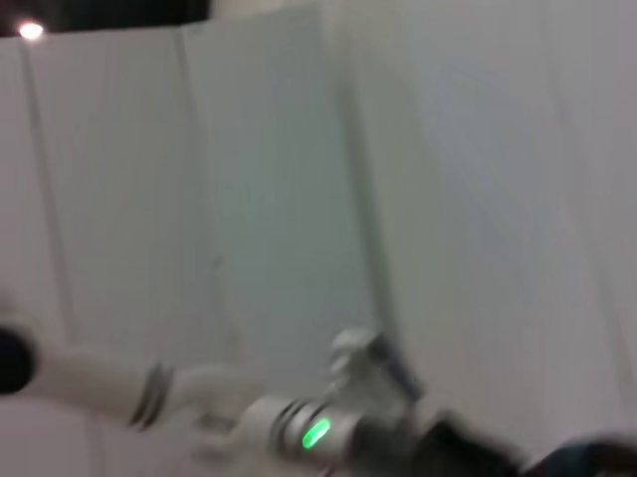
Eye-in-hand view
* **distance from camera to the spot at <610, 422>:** 72.7 centimeters.
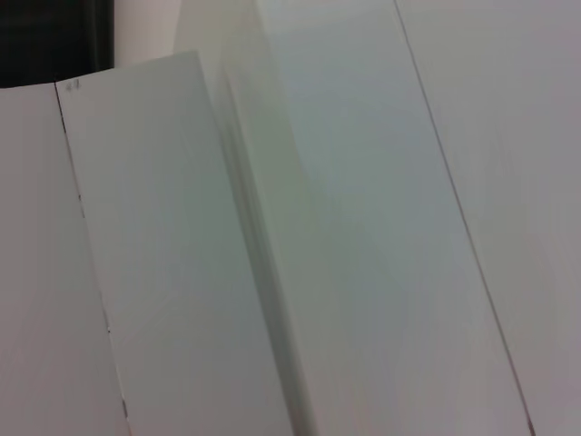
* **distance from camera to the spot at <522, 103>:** 47.3 centimeters.
